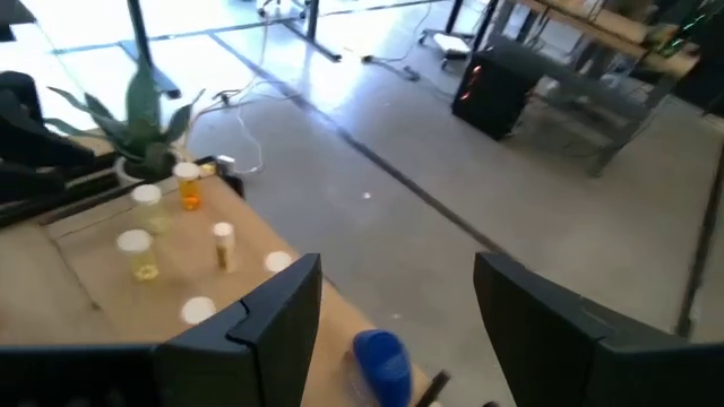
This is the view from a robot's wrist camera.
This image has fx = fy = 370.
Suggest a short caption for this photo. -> Gripper above a cluttered workshop table
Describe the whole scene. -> Two dark gripper fingers reach in from the bottom of the frame, over a wooden surface holding several small white-capped containers, a spiky potted plant and a blue object. Beyond it is a smooth grey floor with dark lines, loose cables, table legs and a black box with glowing red lights. Bright light comes in at the top left.
Depth estimate for pixel <623, 338>, please. -> 0.06m.
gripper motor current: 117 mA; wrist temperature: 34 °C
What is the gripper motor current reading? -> 117 mA
What distance is the point at <382, 364> from the camera at? -> 0.29m.
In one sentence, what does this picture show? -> It shows a gripper's view of small white-capped containers and a plant on a wooden surface, with the grey floor and desks of a workspace behind.
Which of pixel <221, 202> or pixel <664, 196> is the shorter distance from the camera? -> Pixel <221, 202>.
